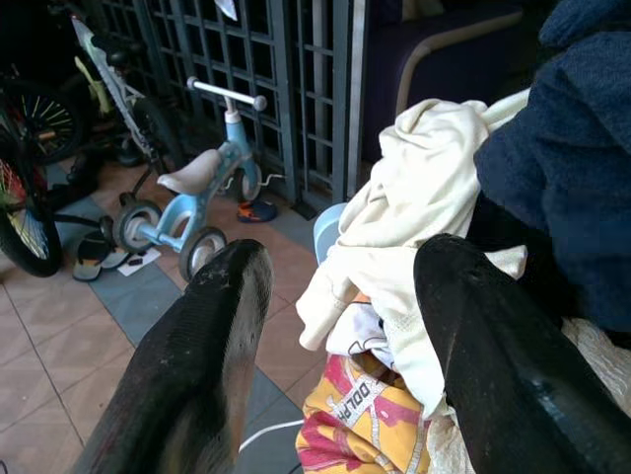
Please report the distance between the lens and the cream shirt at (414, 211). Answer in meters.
0.26 m
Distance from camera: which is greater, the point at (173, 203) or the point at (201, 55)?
the point at (201, 55)
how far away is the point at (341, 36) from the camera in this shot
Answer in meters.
1.05 m
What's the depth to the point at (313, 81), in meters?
1.20 m
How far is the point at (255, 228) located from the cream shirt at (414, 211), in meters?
1.12 m
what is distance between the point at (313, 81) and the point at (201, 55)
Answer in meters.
0.52 m
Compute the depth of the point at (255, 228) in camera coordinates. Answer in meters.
1.34 m
